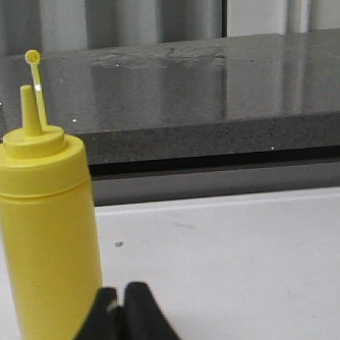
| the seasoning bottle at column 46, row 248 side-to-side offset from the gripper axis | 2 inches left |
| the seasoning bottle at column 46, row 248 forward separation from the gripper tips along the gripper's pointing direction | 7 inches |
